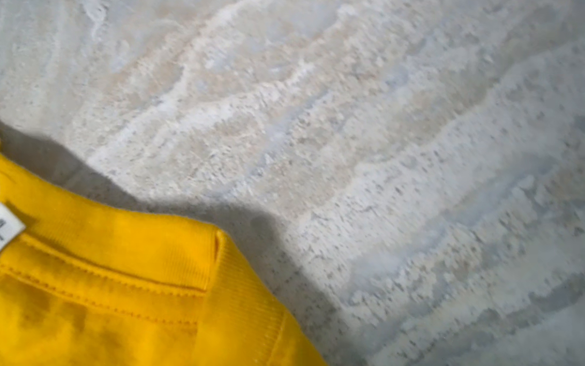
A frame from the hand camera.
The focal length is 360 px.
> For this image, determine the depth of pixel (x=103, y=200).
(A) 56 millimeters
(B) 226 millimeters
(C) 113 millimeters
C
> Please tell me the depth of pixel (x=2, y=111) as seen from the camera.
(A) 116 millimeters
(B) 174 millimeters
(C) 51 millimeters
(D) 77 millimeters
A
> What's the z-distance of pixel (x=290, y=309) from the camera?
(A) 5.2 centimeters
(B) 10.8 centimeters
B
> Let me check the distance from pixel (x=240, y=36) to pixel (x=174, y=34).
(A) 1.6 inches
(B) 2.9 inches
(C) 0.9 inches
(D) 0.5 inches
C
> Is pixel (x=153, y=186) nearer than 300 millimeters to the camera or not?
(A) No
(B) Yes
B
